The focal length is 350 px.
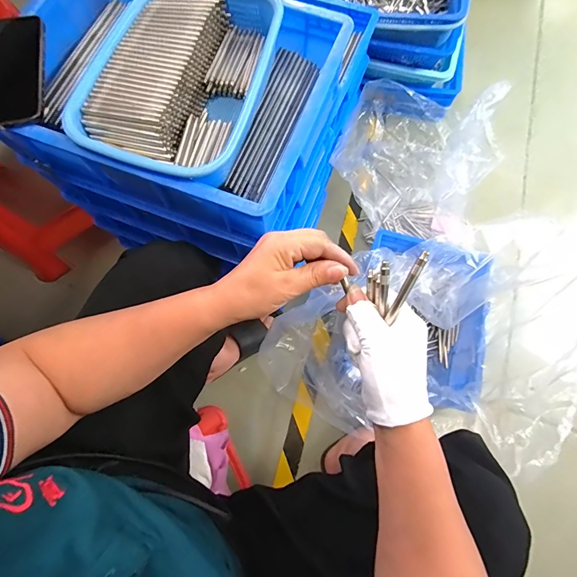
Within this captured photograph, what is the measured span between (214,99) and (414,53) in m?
0.616

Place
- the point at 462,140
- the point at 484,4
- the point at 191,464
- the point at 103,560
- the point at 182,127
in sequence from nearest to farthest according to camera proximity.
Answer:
the point at 103,560 < the point at 182,127 < the point at 191,464 < the point at 462,140 < the point at 484,4

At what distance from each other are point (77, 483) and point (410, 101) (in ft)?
3.413

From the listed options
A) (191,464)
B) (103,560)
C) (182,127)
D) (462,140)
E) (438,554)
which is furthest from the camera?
(462,140)

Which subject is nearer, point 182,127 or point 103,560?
point 103,560

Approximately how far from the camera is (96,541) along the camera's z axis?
0.219 meters

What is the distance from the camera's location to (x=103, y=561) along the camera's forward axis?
21.0 centimetres

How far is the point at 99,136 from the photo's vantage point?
408mm

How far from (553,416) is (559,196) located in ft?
2.212

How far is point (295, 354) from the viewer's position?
79.9 cm

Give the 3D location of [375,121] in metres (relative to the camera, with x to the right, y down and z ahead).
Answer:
(0.230, -0.438, 0.918)

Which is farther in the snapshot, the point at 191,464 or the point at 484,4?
the point at 484,4

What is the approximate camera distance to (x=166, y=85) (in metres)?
0.419

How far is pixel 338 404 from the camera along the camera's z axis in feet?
2.432

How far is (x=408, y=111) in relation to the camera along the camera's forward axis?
0.948 metres

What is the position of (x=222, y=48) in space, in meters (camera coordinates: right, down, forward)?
(-0.090, -0.330, 0.476)

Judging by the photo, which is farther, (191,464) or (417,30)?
(417,30)

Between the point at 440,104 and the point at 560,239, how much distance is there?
53.0cm

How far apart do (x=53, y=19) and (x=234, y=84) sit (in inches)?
10.74

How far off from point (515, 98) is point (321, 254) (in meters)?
1.051

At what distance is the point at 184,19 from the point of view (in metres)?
0.450

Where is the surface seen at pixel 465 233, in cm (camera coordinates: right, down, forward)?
(41.8, -12.9, 83.1)

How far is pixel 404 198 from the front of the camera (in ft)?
2.953
